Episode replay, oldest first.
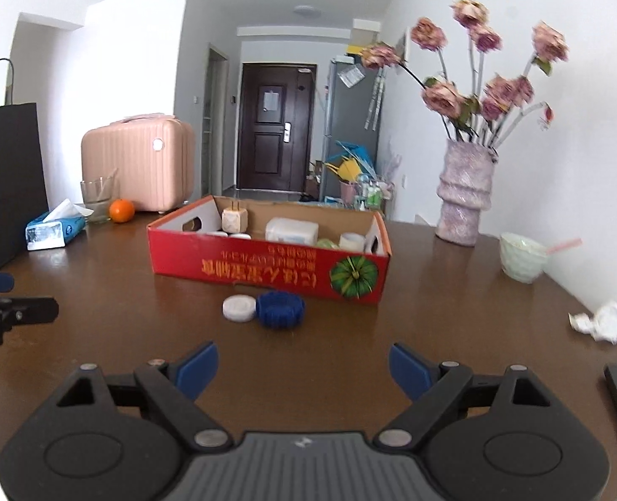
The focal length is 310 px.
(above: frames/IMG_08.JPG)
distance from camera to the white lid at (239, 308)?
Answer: approximately 0.340 m
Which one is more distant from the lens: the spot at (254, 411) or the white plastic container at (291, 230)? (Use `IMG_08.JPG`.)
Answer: the white plastic container at (291, 230)
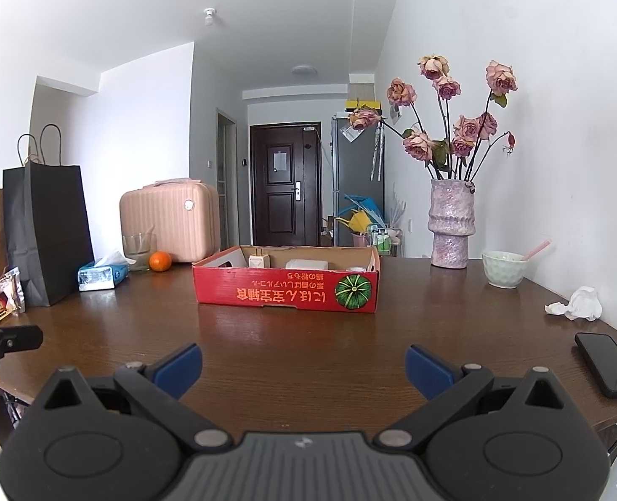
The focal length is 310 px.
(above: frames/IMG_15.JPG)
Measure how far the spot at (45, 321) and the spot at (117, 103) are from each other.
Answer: approximately 3.463 m
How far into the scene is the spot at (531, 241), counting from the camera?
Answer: approximately 0.665 m
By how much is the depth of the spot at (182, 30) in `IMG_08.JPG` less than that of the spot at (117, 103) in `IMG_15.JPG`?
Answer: 0.552 m
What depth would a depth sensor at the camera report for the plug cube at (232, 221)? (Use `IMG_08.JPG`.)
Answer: approximately 0.567 m
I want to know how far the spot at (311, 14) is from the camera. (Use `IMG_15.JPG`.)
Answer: approximately 2.327 m
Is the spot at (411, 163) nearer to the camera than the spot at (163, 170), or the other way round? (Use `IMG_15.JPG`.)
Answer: the spot at (411, 163)
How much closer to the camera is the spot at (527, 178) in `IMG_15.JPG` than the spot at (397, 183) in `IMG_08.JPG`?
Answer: 1.489 m
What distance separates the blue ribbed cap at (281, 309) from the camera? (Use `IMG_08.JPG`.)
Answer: approximately 0.326 m
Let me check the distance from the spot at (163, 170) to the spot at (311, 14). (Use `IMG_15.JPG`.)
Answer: approximately 2.129 m
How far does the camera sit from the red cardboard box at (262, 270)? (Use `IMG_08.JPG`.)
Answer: approximately 0.389 m
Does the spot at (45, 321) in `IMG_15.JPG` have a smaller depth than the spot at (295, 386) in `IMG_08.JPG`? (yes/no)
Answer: no
